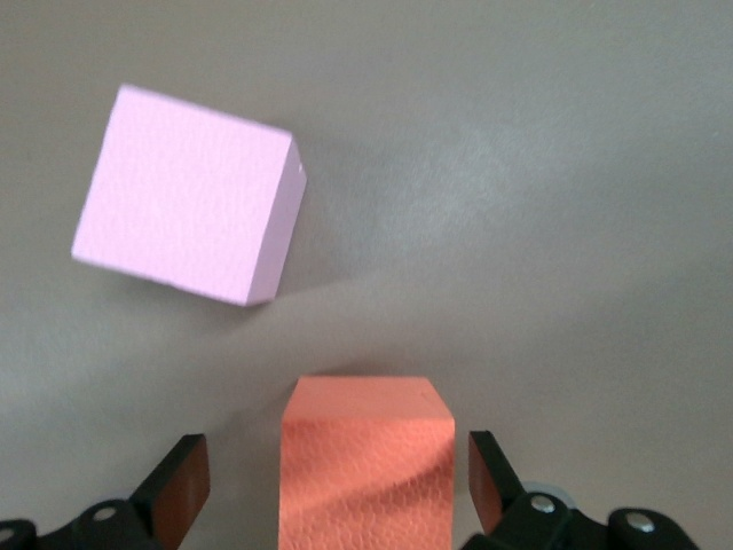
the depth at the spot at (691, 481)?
Estimated at 20.8 centimeters.
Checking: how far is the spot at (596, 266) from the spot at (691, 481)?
Around 11.2 centimeters, point to point.
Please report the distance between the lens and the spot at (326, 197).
It's 20.5 centimeters away.
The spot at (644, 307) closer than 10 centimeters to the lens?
no
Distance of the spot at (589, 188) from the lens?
Roughly 21.0 centimeters.
